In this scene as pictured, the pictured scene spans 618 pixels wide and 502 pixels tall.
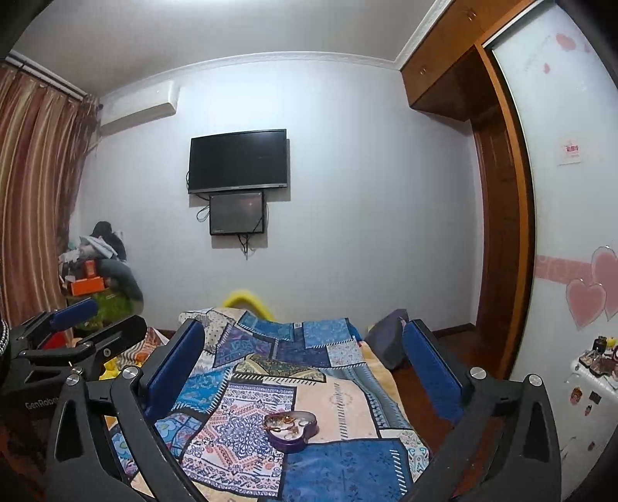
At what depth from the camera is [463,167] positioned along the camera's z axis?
168.1 centimetres

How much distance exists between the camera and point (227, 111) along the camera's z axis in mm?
1571

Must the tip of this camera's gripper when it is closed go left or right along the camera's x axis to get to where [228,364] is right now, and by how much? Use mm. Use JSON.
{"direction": "left", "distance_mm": 223}

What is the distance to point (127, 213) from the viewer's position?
5.255ft

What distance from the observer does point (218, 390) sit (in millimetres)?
490

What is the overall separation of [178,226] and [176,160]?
534 mm

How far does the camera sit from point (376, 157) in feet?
5.407

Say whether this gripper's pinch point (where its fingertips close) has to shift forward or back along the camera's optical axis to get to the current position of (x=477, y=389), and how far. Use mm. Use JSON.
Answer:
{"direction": "back", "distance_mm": 74}

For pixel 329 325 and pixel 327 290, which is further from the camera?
pixel 327 290

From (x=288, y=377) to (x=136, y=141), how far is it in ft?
7.086

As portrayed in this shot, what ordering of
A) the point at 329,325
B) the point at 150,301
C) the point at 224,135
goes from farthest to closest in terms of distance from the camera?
the point at 150,301
the point at 224,135
the point at 329,325

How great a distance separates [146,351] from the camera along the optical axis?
94.3 cm

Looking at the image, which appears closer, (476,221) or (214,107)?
(214,107)

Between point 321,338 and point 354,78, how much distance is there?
1986 mm

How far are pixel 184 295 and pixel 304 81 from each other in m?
1.961

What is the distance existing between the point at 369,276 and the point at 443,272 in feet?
2.265

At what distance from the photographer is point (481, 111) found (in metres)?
1.332

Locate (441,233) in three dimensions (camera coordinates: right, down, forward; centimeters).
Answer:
(115.9, -18.1, 172.1)

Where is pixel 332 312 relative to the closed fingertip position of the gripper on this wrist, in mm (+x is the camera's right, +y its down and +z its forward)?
(235, 388, 1603)

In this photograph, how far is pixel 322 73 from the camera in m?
1.566

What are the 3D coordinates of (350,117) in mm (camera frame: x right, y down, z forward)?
(389, -1076, 1612)

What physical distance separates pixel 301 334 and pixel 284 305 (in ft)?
2.377

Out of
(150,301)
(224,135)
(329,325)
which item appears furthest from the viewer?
(150,301)

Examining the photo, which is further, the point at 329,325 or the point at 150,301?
the point at 150,301

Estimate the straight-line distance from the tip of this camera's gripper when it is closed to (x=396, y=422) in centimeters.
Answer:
44.0

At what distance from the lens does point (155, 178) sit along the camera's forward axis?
1.592 m

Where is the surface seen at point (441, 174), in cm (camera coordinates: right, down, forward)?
(118.9, -68.3, 167.8)
